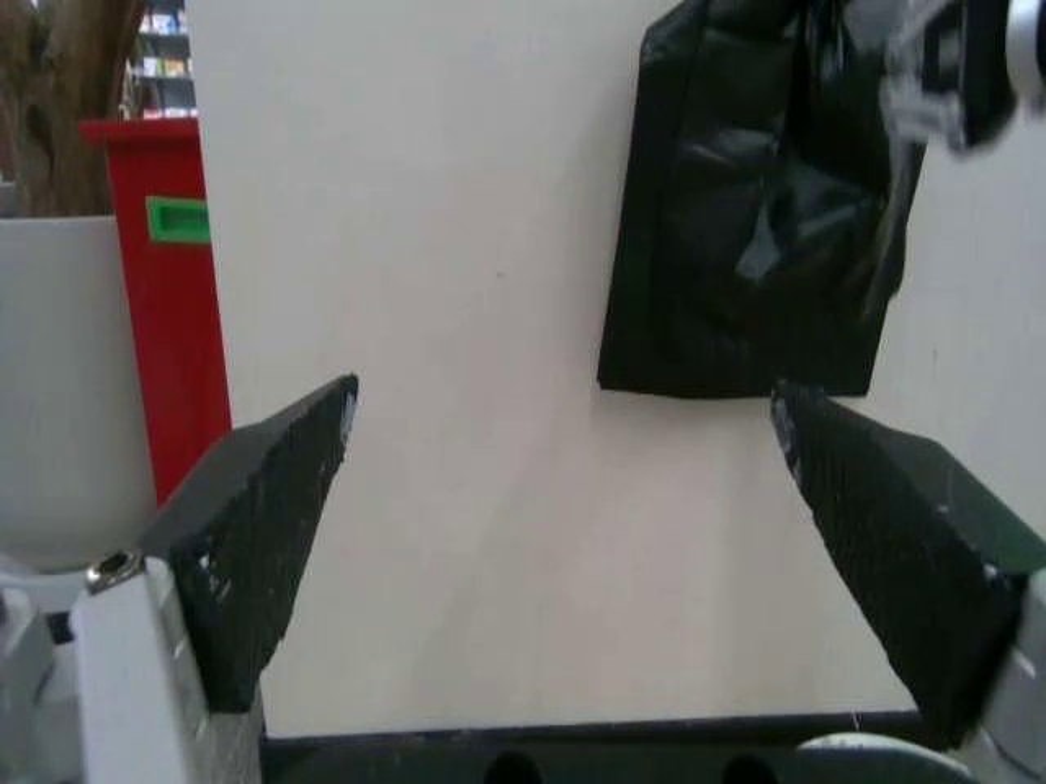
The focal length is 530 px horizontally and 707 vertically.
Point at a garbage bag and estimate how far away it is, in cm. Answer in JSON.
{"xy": [772, 183], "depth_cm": 46.8}
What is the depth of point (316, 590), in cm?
60.2
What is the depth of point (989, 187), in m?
0.55
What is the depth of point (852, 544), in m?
0.10
